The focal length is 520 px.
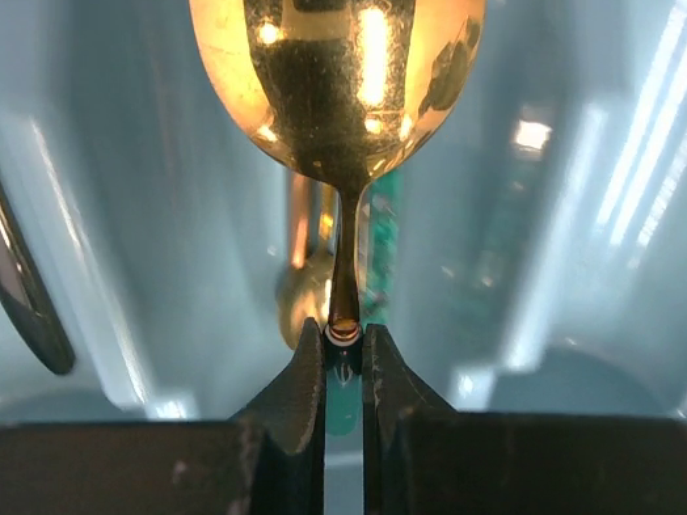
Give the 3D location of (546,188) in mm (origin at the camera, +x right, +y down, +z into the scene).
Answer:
(78, -27, 195)

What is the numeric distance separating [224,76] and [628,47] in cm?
13.4

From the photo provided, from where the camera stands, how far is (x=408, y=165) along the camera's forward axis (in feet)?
0.61

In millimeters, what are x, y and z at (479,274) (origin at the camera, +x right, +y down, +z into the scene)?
(58, 7, 217)

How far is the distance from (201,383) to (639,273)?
0.20 metres

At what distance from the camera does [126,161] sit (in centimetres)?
17.2

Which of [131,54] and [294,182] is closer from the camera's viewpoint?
[131,54]

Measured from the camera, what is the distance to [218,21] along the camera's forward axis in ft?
0.34

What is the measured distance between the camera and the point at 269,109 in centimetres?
11.1

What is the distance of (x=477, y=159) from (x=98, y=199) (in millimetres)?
133

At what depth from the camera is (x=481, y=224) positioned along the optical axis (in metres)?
0.20

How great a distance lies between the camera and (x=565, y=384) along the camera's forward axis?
0.24 metres

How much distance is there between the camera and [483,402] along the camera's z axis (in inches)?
9.06

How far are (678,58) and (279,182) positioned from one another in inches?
5.62

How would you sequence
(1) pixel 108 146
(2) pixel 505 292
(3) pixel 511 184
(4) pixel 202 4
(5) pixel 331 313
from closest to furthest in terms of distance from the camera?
(4) pixel 202 4
(5) pixel 331 313
(1) pixel 108 146
(3) pixel 511 184
(2) pixel 505 292

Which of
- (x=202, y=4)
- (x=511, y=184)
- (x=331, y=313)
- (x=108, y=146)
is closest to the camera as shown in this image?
(x=202, y=4)

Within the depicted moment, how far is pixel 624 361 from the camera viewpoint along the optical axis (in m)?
0.25

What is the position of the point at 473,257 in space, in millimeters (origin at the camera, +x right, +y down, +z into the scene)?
(54, 0, 211)

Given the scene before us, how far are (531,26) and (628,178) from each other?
0.08 metres

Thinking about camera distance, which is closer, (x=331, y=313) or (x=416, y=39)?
(x=416, y=39)

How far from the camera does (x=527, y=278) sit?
0.22m

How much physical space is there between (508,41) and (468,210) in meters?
0.06

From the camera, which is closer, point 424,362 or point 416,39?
point 416,39
